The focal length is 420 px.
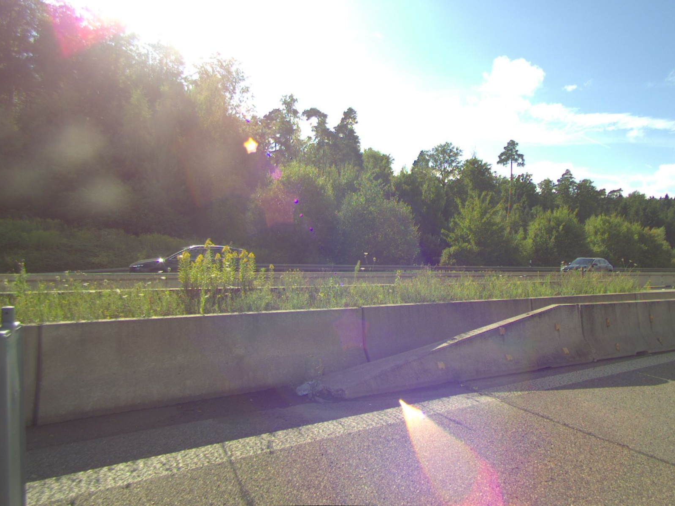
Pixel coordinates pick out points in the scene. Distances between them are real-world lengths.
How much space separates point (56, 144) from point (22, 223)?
16.8 meters

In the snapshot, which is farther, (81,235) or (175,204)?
(175,204)

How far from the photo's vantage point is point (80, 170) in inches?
1355

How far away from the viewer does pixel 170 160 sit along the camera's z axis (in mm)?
39514

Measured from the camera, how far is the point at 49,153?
38355 mm

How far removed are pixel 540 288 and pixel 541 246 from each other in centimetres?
3902

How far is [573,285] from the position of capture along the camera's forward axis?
8.70 m

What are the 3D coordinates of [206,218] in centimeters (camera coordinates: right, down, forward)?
(-1397, -357, 4384)

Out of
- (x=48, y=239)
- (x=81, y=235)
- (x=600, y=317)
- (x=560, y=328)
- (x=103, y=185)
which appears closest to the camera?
(x=560, y=328)

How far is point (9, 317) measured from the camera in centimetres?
392

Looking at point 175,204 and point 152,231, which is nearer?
point 152,231

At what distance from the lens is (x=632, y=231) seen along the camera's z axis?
2039 inches

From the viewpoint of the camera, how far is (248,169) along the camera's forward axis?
4433cm

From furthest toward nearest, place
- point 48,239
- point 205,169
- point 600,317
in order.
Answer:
point 205,169 > point 48,239 > point 600,317

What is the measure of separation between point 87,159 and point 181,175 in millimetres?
8386

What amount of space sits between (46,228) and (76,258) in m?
5.15

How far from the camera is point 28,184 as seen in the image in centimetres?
3515

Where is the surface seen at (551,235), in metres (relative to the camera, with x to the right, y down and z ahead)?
(21.86, -1.77, 43.15)

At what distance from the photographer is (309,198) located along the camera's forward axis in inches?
1095

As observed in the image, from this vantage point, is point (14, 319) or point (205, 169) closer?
point (14, 319)

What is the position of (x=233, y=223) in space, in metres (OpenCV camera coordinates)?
(-9.96, -2.72, 39.35)

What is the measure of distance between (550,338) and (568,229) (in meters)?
45.1

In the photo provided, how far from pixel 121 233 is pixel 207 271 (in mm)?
25422
